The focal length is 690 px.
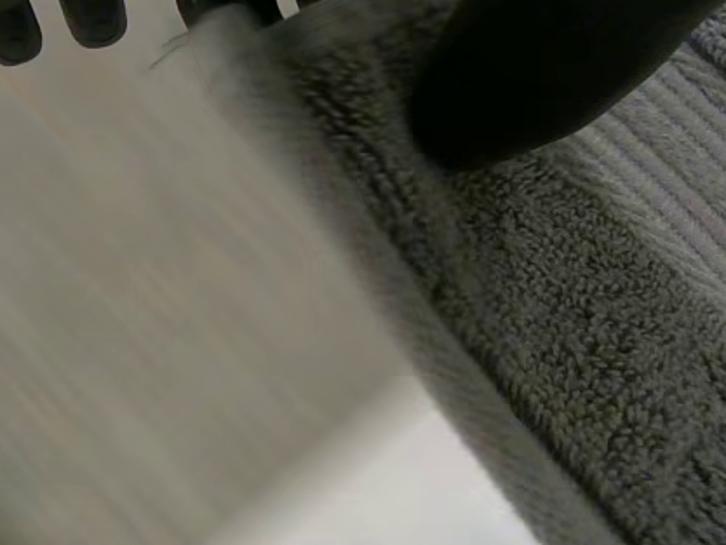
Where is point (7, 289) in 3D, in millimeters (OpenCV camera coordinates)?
(-299, 15, 551)

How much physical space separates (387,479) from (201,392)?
180 mm

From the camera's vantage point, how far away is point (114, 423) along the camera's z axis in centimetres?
58.7

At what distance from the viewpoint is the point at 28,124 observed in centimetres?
53.9

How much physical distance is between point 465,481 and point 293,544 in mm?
167

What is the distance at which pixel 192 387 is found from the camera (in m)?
0.601

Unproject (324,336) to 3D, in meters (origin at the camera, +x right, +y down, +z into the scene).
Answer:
(-0.036, 0.058, 0.626)

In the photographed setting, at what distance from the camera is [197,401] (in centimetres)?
60.4

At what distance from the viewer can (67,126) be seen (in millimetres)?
547

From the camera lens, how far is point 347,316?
62.9 cm

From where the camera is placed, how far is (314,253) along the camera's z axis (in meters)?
0.614

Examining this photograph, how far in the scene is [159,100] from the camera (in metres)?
0.563

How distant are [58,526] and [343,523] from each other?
25.7 cm

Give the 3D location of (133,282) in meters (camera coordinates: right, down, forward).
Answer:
(-0.199, 0.009, 0.577)

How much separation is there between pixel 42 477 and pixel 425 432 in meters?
0.332

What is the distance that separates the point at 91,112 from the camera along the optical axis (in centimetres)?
55.0

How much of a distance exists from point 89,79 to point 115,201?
0.104 m

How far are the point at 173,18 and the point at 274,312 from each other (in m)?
0.269
